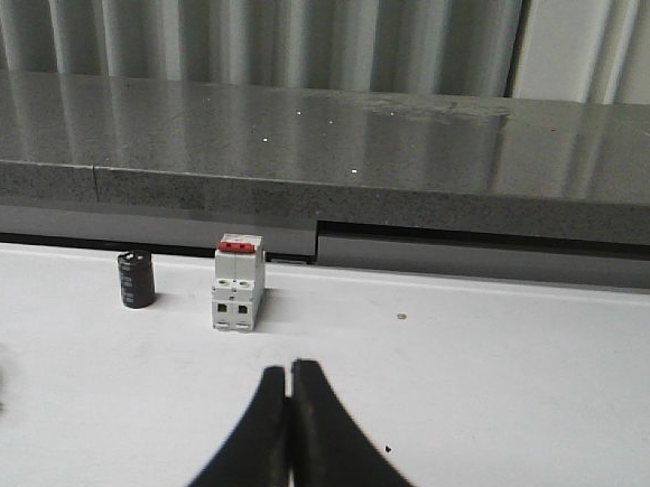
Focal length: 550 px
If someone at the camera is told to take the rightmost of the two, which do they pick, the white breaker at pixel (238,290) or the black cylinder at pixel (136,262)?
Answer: The white breaker
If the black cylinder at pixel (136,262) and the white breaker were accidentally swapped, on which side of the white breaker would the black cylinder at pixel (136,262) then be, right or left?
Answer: Right
